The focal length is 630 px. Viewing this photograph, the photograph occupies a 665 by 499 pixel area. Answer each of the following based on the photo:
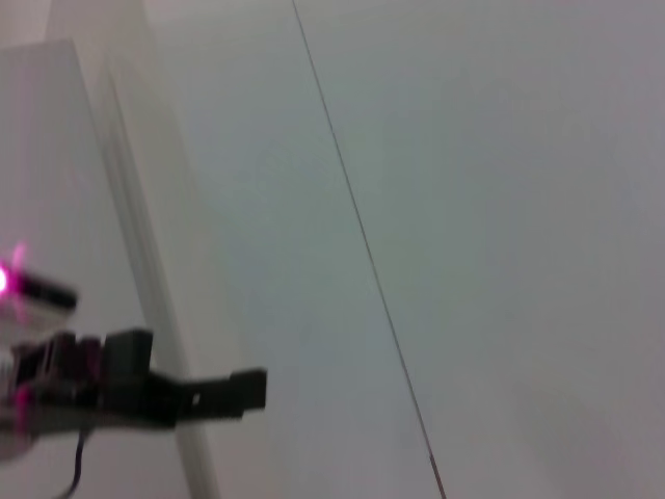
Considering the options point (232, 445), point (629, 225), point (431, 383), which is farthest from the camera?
point (232, 445)

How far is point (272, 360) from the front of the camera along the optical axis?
0.870m

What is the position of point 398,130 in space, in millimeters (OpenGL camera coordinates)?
(50, 104, -538)

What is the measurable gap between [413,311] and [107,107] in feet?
3.582

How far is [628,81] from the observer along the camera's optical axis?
0.368 m

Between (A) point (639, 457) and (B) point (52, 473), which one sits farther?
(B) point (52, 473)

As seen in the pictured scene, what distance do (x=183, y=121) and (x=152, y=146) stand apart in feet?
0.910

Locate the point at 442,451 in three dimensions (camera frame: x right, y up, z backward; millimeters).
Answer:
(94, -184, -581)

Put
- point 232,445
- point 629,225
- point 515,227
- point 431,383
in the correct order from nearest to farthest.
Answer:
1. point 629,225
2. point 515,227
3. point 431,383
4. point 232,445

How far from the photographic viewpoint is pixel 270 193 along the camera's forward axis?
763 mm

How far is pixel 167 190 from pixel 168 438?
529 mm

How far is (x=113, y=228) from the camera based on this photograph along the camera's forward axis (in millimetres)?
1369

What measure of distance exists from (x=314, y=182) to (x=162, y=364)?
2.723 ft

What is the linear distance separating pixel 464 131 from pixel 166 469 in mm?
1102

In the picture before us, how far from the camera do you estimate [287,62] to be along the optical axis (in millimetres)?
665

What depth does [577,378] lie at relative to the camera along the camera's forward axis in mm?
438

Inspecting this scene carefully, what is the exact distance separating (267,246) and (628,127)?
507 mm

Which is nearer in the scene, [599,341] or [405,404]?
[599,341]

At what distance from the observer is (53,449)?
1.271m

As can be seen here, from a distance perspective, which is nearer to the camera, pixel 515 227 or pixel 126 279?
pixel 515 227

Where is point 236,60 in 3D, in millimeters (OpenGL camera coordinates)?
(-124, 229, -759)

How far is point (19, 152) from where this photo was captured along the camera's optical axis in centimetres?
134.0

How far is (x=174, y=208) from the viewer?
117.1 centimetres
